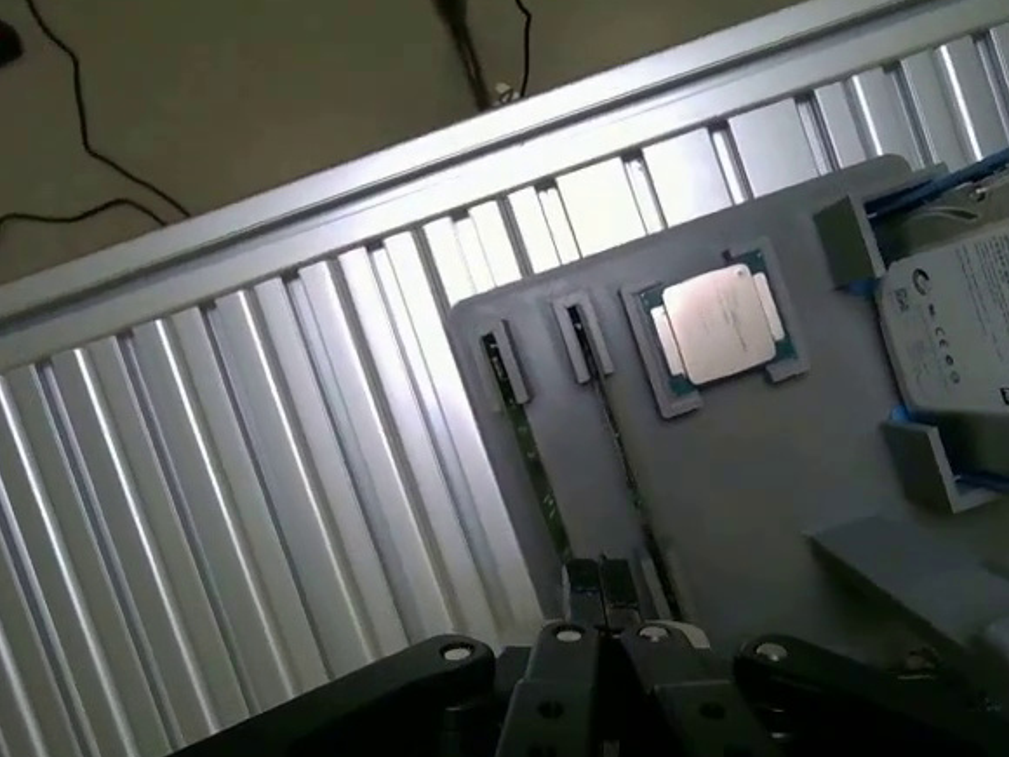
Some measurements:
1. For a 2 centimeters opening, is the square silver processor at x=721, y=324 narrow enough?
No.
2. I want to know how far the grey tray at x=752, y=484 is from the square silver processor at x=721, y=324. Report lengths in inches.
2.8 inches.
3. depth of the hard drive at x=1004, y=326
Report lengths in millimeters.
209 millimeters.
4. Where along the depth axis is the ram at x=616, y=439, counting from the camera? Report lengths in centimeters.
28.8 centimeters.
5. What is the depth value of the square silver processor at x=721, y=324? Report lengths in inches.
10.9 inches.
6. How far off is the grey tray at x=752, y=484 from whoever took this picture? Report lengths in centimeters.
29.1 centimeters.
